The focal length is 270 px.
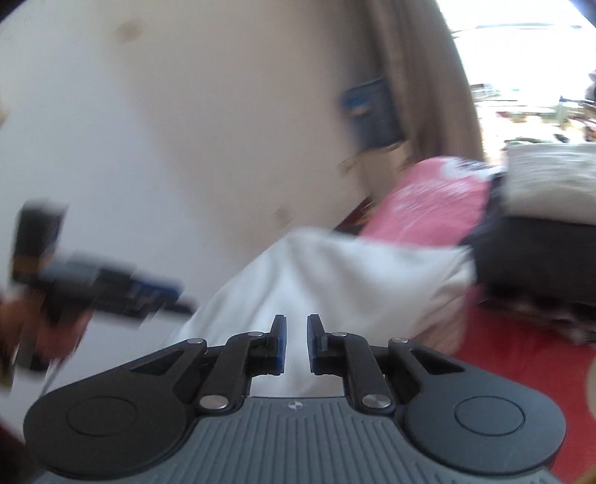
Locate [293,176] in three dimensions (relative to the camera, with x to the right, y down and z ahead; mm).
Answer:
(-12, -385, 1318)

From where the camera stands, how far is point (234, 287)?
1.158 feet

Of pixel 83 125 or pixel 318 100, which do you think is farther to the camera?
pixel 318 100

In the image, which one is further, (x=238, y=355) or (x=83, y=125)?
(x=83, y=125)

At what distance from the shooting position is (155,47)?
761mm

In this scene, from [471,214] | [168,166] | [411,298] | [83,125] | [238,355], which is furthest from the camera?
[168,166]

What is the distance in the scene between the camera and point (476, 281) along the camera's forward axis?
0.922ft

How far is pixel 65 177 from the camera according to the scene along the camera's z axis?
2.236 feet

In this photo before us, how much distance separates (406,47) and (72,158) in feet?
5.440

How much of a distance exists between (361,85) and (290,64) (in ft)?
1.409

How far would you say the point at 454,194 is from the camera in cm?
56.0

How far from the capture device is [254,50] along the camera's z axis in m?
1.035

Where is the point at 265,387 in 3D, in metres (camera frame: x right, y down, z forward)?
(-0.025, 0.106, 0.209)

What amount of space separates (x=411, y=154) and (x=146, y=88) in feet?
4.743

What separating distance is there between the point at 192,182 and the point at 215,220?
0.185 m

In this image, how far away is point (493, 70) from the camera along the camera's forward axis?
121.6 cm

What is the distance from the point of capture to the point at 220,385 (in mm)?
65

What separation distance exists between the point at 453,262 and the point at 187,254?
99.5 cm

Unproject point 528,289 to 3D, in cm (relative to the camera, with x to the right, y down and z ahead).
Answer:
(25.3, 3.6, 22.5)

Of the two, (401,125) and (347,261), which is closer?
(347,261)

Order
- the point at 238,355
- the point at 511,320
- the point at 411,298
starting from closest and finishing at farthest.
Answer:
the point at 238,355 → the point at 411,298 → the point at 511,320

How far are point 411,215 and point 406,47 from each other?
1.248 m

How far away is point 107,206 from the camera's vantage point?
814 mm
